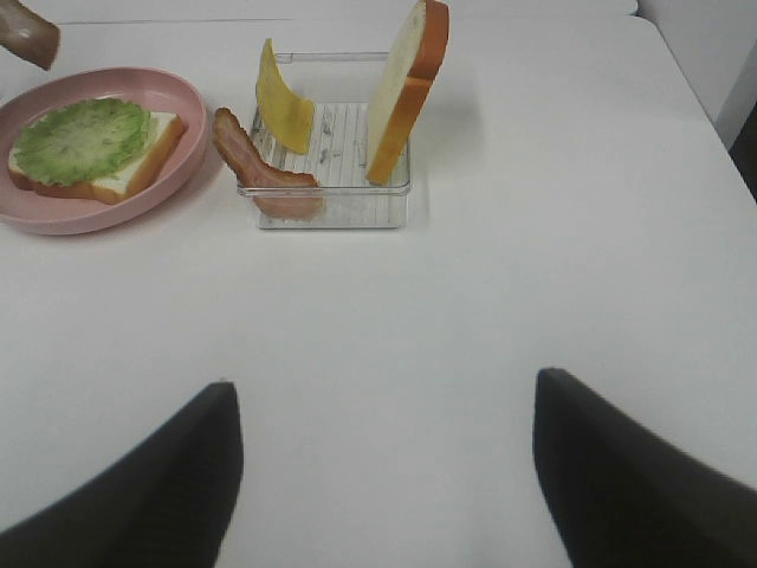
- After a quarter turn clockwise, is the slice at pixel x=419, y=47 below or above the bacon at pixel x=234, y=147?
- Below
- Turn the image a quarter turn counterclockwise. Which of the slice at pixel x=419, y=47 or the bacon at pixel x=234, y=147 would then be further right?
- The bacon
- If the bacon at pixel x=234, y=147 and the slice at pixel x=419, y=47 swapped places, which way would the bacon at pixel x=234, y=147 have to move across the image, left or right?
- Right
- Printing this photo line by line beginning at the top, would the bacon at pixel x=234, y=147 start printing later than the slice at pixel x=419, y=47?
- Yes
